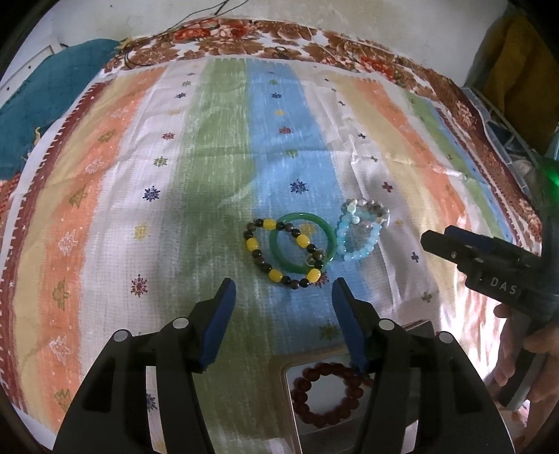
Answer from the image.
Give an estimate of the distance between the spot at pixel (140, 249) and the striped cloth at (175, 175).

0.109 m

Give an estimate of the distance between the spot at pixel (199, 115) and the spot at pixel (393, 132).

0.392 m

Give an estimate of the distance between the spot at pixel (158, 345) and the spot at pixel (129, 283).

0.161 m

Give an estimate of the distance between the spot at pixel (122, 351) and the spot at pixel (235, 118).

0.350 m

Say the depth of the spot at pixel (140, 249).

0.193 m

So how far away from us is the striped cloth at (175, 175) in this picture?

0.248 m

